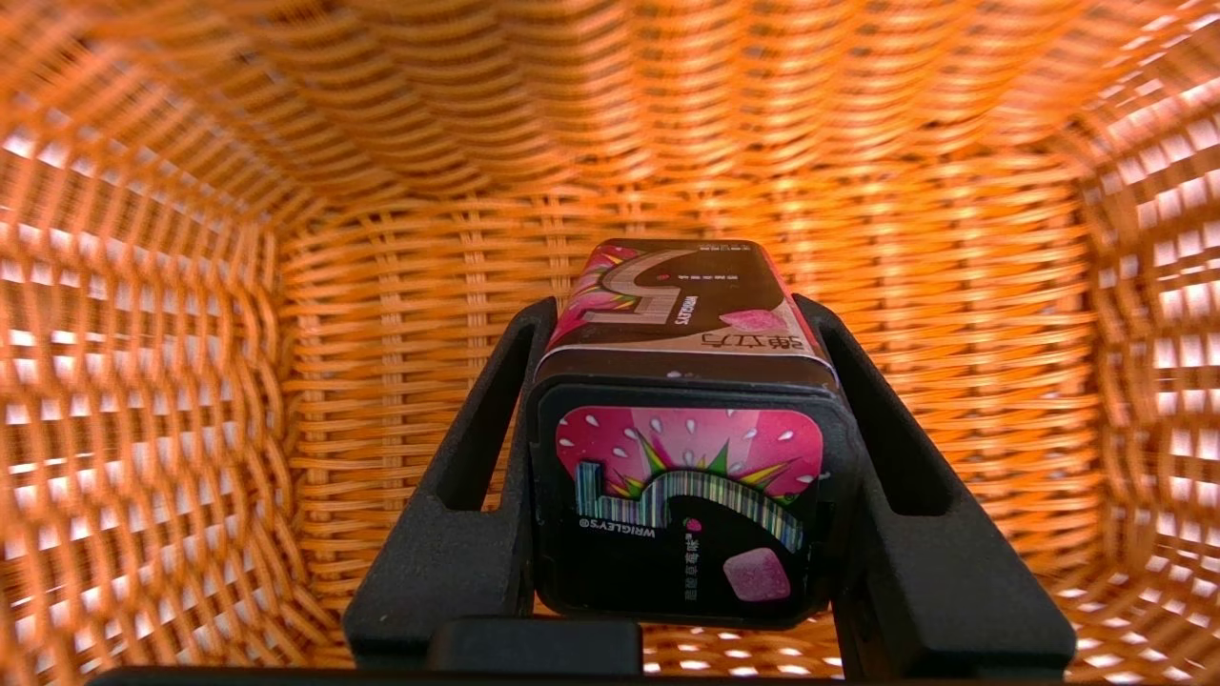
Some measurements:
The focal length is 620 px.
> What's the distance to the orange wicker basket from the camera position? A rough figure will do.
Close to 7 in.
